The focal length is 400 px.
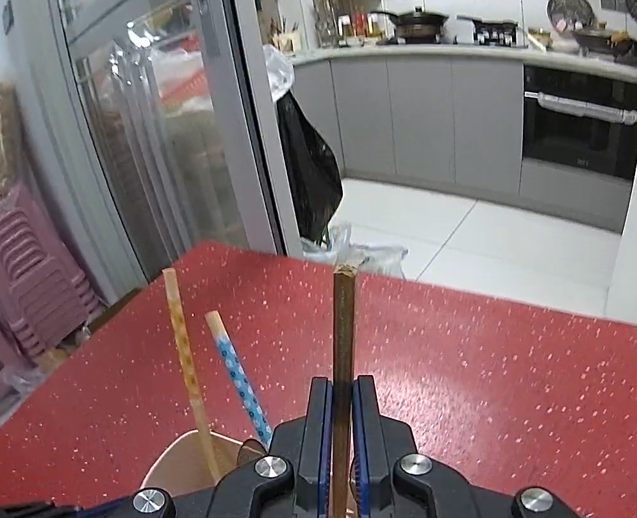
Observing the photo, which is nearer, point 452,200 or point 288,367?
point 288,367

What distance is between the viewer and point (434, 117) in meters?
1.810

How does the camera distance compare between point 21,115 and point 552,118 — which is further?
point 552,118

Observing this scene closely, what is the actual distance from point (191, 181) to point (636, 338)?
86.1cm

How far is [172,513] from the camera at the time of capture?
0.209 feet

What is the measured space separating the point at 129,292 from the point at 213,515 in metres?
1.325

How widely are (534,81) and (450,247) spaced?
2.770 ft

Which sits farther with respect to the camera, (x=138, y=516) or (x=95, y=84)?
(x=95, y=84)

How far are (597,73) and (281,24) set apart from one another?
175.4cm

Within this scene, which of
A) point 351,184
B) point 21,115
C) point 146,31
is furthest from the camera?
point 351,184

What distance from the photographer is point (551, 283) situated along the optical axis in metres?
1.296

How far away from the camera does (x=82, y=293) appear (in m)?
1.373

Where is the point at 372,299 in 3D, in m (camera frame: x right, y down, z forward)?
(0.071, 0.054, 0.518)

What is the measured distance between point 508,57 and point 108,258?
175.4cm

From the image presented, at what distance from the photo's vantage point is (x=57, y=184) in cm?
109.2

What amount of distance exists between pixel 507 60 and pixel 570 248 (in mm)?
866

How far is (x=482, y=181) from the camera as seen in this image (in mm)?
1823

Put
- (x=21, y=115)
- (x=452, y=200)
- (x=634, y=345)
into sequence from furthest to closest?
(x=452, y=200) → (x=21, y=115) → (x=634, y=345)

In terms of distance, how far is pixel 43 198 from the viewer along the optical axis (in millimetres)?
1229

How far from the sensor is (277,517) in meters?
0.066

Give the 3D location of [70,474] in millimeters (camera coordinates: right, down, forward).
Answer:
(-290, 237, 335)

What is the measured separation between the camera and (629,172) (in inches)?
51.12

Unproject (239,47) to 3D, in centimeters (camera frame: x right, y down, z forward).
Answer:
(-11.6, -30.7, 50.4)
